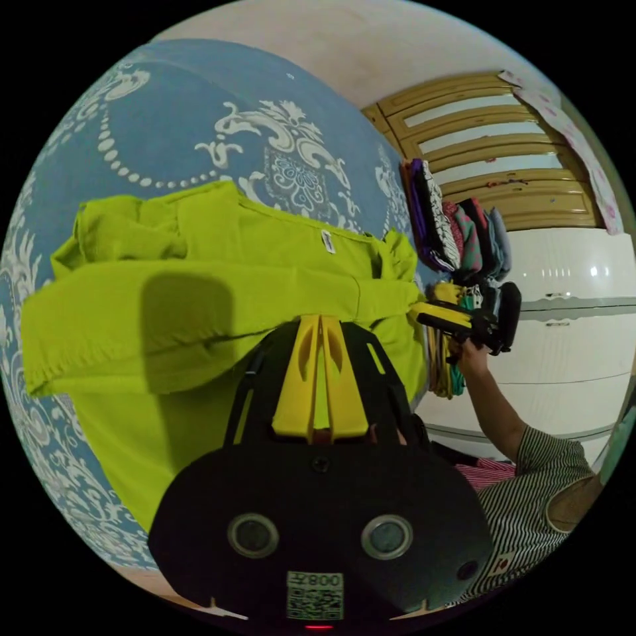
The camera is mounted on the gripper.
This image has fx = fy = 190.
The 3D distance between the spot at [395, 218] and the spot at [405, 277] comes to 8 in.
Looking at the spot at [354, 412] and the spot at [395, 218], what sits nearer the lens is the spot at [354, 412].
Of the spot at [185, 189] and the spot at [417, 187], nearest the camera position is the spot at [185, 189].
